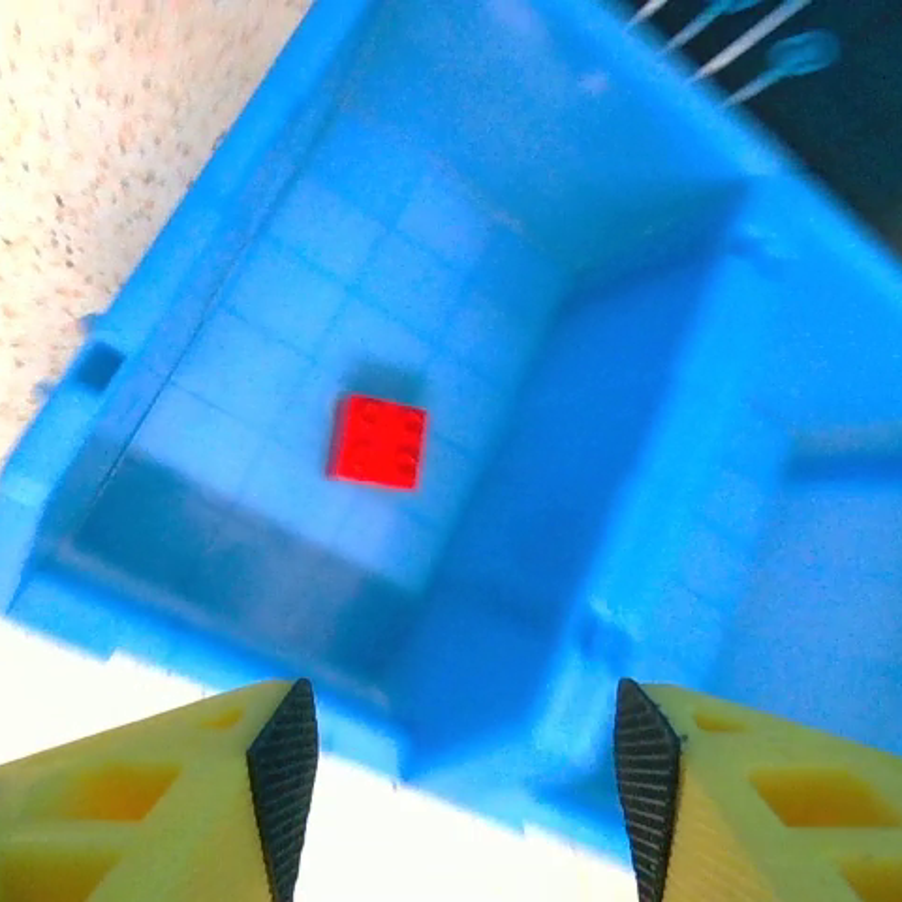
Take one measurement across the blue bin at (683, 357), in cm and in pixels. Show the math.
Real span ≈ 24.1 cm
Edges: (401, 777), (690, 79)
Span in the image = sqrt((690 - 401)^2 + (777 - 79)^2) = 755 px
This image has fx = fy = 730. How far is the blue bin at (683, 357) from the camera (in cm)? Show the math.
Distance from the camera = focal length * real span / span in the image = 730 * 24.1 / 755 = 23.3 cm
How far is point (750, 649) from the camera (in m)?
0.336
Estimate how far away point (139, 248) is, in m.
0.268
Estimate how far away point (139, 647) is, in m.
0.210
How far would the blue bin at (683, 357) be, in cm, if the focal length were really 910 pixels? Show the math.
Distance from the camera = focal length * real span / span in the image = 910 * 24.1 / 755 = 29.0 cm
